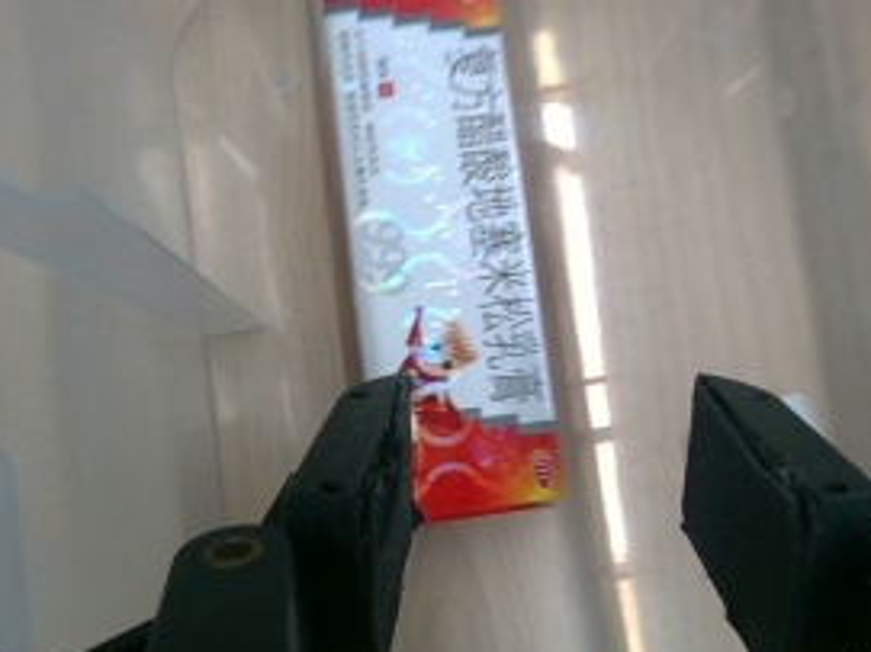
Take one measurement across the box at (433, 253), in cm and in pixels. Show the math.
Actual span ≈ 4.0 cm
Edge pixels: (350, 265), (528, 241)
Apparent span = √((528 − 350)² + (265 − 241)²) = 180 px
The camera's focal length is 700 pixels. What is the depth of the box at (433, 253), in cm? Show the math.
Depth = focal length × actual span / apparent span = 700 × 4.0 / 180 = 15.6 cm
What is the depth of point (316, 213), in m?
0.18
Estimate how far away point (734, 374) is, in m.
0.19
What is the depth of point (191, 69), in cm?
18.1
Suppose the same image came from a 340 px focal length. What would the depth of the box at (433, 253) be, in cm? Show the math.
Depth = focal length × actual span / apparent span = 340 × 4.0 / 180 = 7.6 cm
